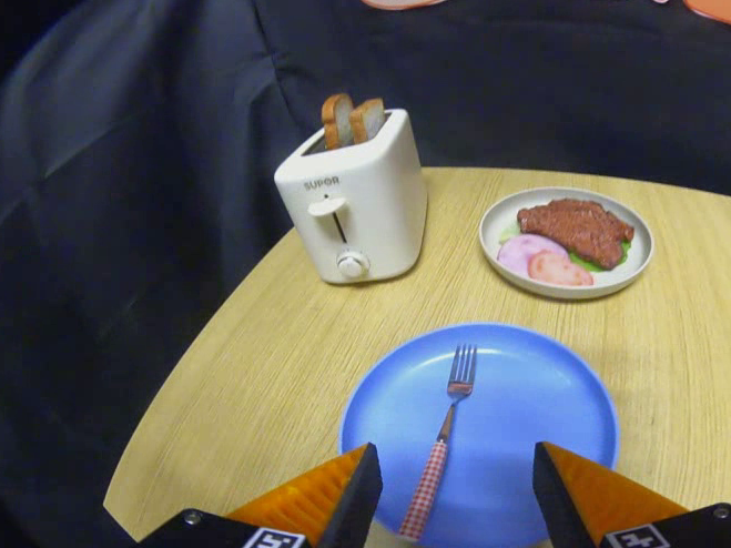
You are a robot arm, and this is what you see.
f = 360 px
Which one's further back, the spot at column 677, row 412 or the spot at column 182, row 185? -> spot at column 182, row 185
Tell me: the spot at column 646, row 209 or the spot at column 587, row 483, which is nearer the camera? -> spot at column 587, row 483
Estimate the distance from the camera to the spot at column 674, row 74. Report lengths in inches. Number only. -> 12.6
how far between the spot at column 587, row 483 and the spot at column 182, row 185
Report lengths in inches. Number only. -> 32.9
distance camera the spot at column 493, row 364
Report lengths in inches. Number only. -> 10.8
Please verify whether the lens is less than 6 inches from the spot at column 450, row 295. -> no
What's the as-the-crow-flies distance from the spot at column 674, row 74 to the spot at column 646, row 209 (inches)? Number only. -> 11.0
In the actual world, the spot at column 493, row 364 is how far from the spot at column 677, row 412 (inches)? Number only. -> 6.5
